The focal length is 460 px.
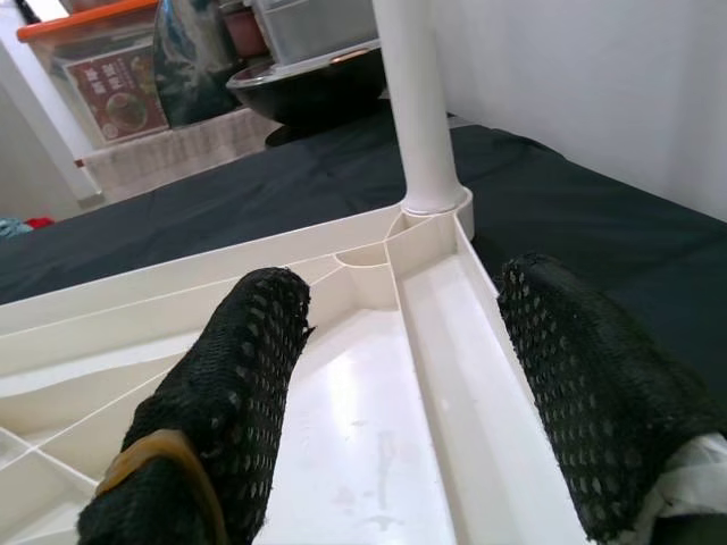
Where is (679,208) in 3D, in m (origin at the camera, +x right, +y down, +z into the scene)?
(0.214, -0.039, 0.309)

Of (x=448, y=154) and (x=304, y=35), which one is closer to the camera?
(x=448, y=154)

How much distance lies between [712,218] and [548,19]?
0.771 feet

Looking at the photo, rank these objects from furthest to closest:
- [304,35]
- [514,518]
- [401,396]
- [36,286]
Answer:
[304,35] > [36,286] > [401,396] > [514,518]

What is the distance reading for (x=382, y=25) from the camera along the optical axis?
0.257 m

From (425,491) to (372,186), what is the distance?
320 mm

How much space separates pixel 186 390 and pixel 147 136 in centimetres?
110.1

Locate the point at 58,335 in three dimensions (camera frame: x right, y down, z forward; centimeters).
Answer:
(-21.4, 4.9, 31.9)

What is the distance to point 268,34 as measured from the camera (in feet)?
2.389

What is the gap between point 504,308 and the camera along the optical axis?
10.2 cm

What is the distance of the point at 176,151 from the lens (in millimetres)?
1022

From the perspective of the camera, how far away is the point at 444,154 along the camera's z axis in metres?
0.293

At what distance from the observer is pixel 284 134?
81.4 centimetres

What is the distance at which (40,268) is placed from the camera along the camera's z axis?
50.3cm

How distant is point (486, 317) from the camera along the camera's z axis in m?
0.238

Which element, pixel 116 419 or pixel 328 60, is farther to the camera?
pixel 328 60

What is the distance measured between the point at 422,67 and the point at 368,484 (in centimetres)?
22.2

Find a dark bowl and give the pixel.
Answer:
(307,85)
